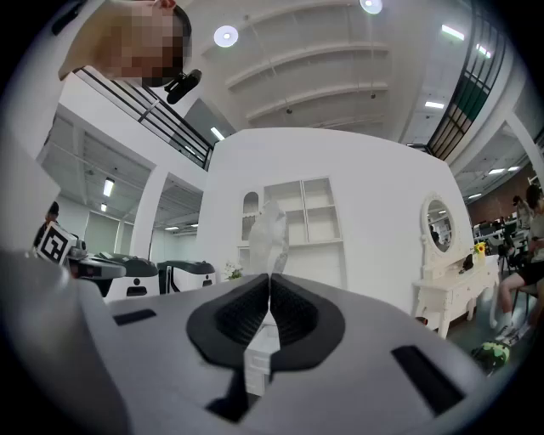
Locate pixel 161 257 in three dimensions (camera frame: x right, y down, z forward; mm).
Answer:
(-5895, 2316, 5432)

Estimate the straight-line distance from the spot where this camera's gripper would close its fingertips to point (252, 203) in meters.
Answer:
1.279

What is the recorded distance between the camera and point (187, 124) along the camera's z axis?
7.173ft

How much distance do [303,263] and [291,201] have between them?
70.4 cm

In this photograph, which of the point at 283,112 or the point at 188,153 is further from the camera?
the point at 283,112

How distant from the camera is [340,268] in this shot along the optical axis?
1.106m

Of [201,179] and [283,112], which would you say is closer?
[201,179]

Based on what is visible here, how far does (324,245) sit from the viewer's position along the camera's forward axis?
1.246 meters

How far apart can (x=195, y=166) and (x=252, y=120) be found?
361.7 centimetres

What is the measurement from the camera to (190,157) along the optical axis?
239.1 cm

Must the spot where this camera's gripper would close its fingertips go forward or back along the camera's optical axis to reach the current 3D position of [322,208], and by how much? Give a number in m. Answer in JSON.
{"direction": "forward", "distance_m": 1.046}

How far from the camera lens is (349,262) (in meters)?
0.914

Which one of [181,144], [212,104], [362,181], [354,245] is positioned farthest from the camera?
[212,104]

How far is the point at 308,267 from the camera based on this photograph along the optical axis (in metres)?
1.239

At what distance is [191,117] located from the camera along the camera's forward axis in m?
3.254

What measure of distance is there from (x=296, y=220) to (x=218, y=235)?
3.736 ft

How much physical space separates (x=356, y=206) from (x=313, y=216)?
0.472m

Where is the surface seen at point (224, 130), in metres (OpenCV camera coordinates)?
(-1.600, -2.870, 3.825)

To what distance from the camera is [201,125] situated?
11.922 feet

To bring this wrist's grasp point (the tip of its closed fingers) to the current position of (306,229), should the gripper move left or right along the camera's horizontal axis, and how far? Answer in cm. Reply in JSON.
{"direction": "right", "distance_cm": 31.5}

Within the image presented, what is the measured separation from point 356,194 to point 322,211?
45.5 centimetres

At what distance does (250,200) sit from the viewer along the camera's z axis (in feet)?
4.532

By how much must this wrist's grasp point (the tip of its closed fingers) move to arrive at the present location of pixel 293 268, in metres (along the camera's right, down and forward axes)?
(0.243, 0.523, 1.182)

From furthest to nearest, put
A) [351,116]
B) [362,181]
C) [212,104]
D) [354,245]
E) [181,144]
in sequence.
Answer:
[351,116] > [212,104] > [181,144] > [362,181] > [354,245]

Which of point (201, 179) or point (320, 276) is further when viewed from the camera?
point (201, 179)

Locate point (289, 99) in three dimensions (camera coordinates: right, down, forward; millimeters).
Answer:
(630, -3988, 3598)

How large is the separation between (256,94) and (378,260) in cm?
542.9
